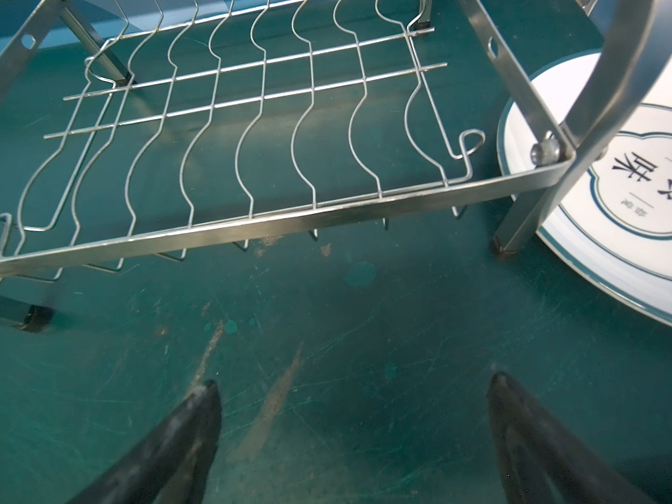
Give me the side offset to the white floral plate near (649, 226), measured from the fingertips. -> right 0.181 meters
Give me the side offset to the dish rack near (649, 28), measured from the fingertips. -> right 0.090 meters
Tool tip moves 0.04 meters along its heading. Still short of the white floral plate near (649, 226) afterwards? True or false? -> true
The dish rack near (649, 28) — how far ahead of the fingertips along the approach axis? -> 0.036 meters
